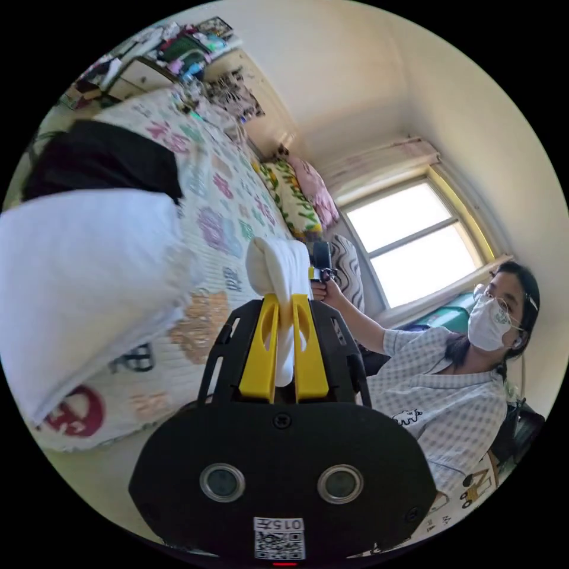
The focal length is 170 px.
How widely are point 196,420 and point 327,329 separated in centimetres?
7.5

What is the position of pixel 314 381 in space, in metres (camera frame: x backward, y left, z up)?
(-0.065, -0.011, -0.039)

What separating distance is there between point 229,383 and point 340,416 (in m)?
0.05

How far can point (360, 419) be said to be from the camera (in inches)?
1.72

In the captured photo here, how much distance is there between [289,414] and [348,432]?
0.02m

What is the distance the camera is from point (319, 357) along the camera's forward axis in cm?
7.5

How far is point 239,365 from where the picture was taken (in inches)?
2.74

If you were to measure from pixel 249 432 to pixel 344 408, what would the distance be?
0.109 feet

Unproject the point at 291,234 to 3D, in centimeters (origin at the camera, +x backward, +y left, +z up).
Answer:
(-134.0, -2.2, 46.1)

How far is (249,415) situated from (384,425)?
0.05m

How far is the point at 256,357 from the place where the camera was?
74 mm

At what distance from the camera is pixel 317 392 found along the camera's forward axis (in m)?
0.06

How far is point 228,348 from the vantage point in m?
0.08

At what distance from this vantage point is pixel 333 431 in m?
0.04

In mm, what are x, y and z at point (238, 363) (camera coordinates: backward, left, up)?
(-71, 23, -34)

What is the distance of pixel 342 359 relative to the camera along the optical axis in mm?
73

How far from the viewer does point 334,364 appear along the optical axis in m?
0.07
